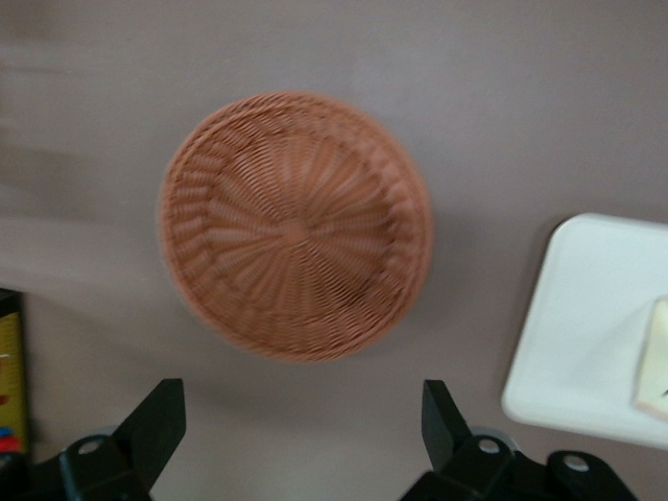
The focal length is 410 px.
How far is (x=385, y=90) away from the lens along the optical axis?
0.432 m

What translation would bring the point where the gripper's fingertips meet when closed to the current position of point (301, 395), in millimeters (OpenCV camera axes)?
(-36, 135, 380)

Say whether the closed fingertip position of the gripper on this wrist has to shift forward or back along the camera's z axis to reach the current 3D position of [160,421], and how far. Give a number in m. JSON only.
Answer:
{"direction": "back", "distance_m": 0.036}

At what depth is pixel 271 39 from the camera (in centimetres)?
43.1

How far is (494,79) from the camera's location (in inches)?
16.48

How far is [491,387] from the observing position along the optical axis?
51.2cm

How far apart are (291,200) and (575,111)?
1.037 ft

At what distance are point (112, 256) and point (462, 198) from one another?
0.439 meters

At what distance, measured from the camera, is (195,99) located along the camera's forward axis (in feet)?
1.494

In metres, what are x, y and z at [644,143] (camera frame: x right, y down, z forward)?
(0.321, -0.117, 0.419)

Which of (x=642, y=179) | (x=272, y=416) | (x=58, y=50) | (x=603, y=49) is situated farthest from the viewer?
(x=272, y=416)

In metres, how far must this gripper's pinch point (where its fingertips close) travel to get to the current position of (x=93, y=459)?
0.080

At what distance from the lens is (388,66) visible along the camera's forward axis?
16.76 inches

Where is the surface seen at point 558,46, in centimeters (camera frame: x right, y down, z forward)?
(22.3, -21.1, 40.5)

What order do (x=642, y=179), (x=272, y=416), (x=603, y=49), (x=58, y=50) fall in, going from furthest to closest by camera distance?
(x=272, y=416)
(x=58, y=50)
(x=642, y=179)
(x=603, y=49)

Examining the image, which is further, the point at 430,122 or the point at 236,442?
the point at 236,442

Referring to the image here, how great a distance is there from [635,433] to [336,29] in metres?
0.597

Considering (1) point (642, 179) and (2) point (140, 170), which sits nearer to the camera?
(1) point (642, 179)

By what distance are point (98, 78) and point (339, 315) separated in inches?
15.38

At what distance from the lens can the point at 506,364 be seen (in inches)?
19.74

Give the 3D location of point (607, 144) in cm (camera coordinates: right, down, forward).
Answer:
(28.6, -11.7, 42.4)

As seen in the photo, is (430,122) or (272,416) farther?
(272,416)

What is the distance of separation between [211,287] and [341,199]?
189 millimetres

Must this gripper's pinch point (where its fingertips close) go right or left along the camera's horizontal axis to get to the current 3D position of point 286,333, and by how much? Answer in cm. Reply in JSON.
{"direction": "left", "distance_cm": 4.8}

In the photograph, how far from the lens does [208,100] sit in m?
0.454

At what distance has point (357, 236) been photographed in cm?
46.6

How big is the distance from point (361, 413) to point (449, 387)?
121mm
